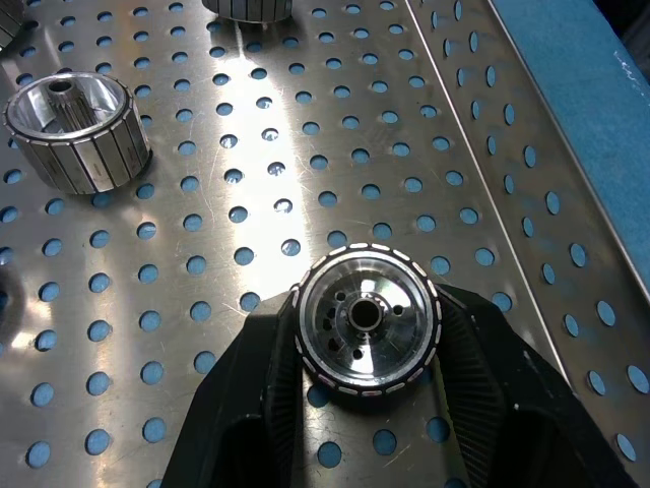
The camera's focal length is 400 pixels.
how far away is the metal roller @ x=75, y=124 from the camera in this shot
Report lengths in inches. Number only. 4.6
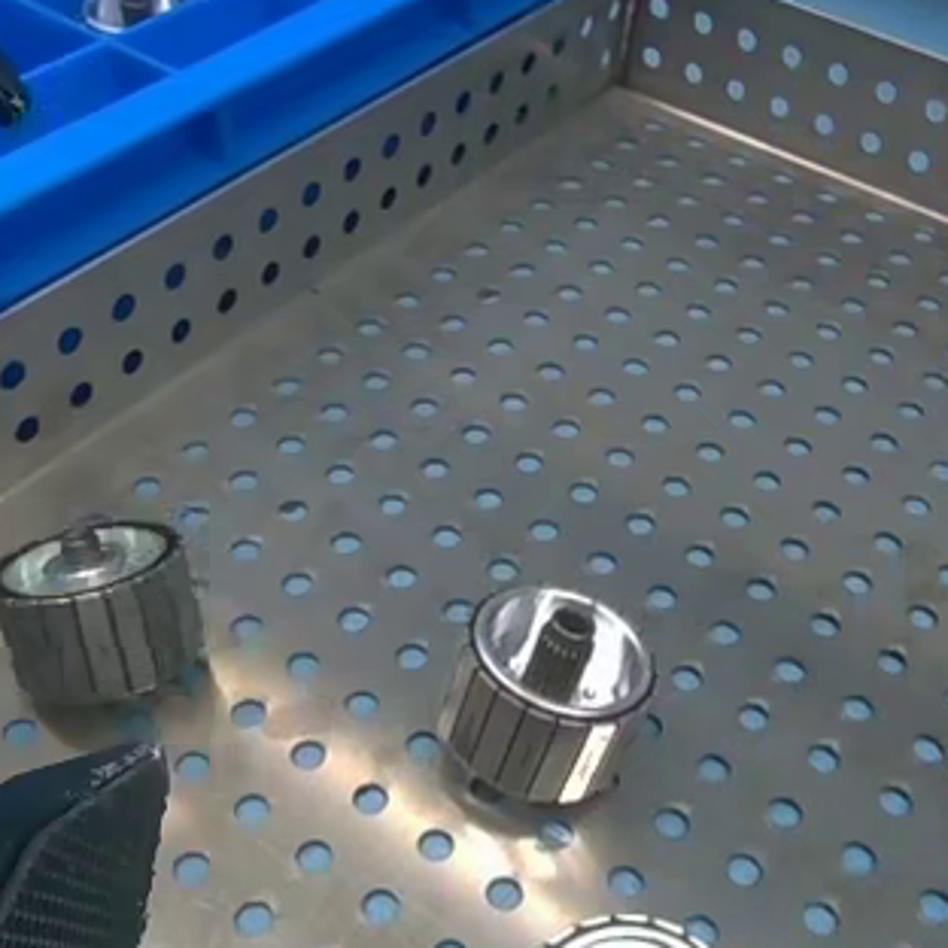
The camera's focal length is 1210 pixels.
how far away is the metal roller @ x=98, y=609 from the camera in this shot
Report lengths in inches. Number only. 8.9
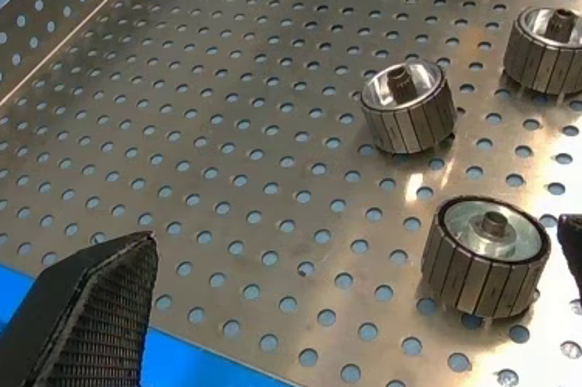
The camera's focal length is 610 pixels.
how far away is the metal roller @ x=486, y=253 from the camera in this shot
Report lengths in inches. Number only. 7.4
